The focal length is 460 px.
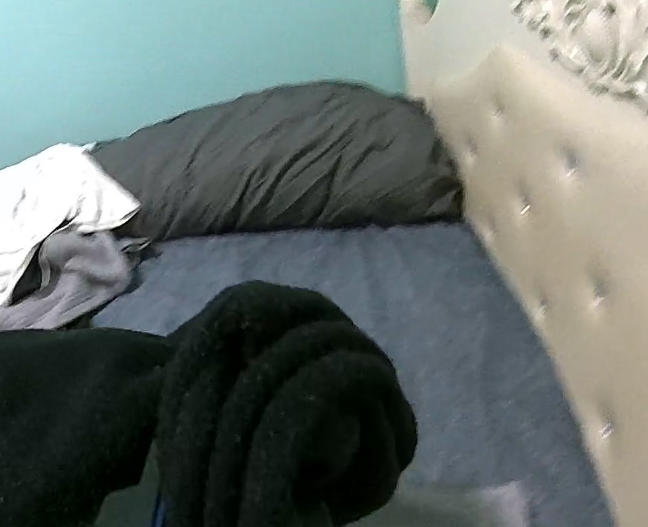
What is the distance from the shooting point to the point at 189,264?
2.641 feet

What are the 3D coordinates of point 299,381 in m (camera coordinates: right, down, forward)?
(-0.004, 0.023, 0.088)

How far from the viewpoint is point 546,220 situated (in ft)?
1.73

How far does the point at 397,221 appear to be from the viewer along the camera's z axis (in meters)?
0.81

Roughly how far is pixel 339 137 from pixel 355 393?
748 mm

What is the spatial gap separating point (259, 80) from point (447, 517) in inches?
40.62

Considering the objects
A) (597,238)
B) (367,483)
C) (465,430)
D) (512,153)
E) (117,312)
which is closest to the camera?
(367,483)

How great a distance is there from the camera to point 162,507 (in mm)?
75

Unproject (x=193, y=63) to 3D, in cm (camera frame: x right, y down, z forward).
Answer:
(-29.0, -50.3, 104.0)

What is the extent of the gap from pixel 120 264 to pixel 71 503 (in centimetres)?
70.8

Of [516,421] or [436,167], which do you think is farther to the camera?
[436,167]

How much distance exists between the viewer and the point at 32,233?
73.3 cm

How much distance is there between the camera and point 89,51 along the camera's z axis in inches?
38.84

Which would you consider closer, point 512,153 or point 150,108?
point 512,153

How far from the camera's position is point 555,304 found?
1.691ft

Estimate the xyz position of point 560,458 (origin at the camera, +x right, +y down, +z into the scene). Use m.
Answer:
(0.261, 0.185, 0.413)

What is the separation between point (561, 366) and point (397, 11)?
87.7cm

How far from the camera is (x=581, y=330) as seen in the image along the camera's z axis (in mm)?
455

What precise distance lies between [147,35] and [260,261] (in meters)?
0.67

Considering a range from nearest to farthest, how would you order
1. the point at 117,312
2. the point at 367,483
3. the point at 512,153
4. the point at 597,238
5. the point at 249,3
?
the point at 367,483 < the point at 597,238 < the point at 512,153 < the point at 117,312 < the point at 249,3

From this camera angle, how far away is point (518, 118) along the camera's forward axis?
557 mm

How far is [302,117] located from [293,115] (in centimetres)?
2.3

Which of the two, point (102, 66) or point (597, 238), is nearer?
point (597, 238)
